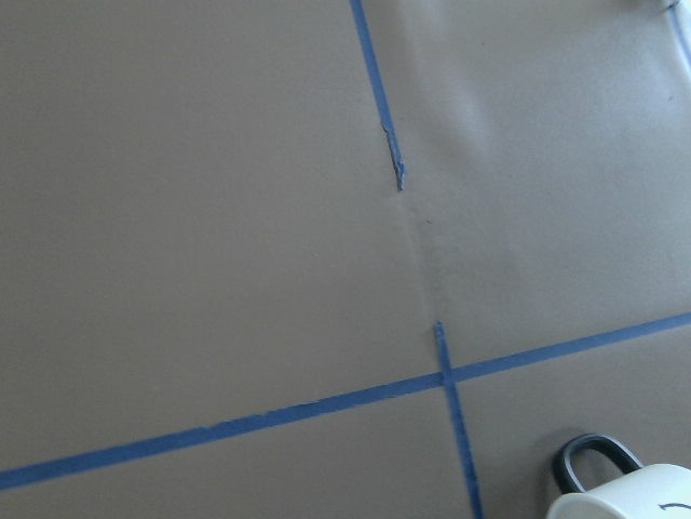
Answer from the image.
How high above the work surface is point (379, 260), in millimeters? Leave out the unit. 0
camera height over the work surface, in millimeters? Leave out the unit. 345
